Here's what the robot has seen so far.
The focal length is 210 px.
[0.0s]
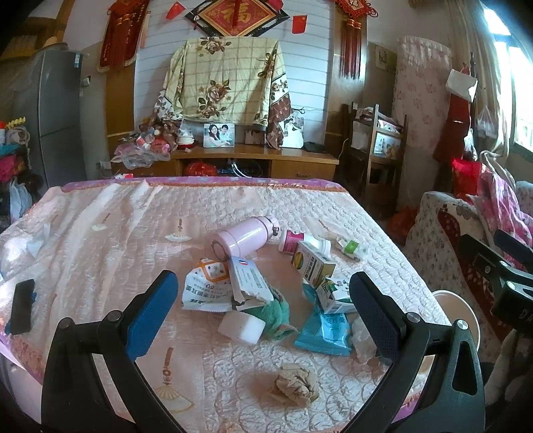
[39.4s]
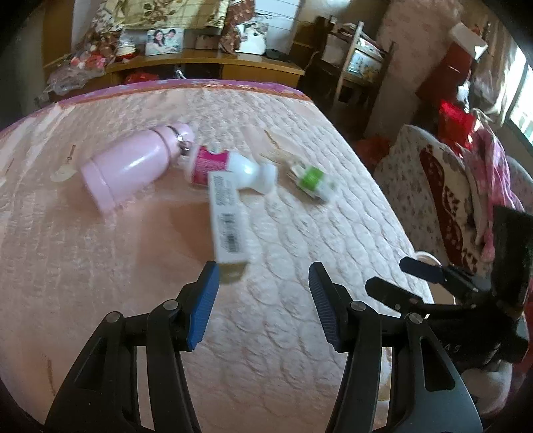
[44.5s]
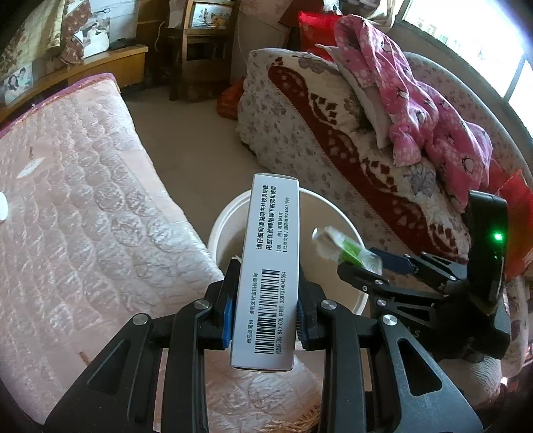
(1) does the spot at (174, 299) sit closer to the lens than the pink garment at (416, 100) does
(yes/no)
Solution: yes
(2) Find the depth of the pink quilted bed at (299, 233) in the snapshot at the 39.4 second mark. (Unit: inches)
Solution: approx. 9.8 in
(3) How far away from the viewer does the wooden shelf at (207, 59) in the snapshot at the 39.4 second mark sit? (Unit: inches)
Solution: approx. 36.3 in
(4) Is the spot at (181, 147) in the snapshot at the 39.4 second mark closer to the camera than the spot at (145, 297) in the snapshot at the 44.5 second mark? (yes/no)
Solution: no
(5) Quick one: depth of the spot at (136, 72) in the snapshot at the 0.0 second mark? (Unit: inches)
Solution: approx. 45.2 in
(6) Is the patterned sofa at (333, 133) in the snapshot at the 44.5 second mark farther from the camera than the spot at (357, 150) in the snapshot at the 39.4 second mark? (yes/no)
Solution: no
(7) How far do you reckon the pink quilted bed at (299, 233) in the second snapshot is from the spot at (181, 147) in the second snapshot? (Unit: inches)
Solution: approx. 7.3 in
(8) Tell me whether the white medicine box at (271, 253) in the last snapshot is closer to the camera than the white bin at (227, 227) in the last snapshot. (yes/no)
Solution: yes
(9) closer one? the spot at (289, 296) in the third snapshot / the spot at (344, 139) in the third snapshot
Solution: the spot at (289, 296) in the third snapshot
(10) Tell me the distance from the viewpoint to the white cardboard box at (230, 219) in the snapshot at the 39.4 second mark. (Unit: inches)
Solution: approx. 6.9 in
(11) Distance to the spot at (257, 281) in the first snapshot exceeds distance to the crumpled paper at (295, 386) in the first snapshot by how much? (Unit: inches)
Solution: approx. 4.9 in
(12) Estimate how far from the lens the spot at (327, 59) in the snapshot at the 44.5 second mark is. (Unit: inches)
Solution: approx. 23.4 in
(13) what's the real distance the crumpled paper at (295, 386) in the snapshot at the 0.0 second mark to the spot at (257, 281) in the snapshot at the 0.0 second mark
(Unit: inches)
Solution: approx. 6.4 in
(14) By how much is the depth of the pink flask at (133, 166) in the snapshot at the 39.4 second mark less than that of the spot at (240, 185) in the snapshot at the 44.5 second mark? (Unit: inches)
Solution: 25.3 in
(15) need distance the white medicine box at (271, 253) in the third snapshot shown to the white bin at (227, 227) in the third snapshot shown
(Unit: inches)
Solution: approx. 8.7 in
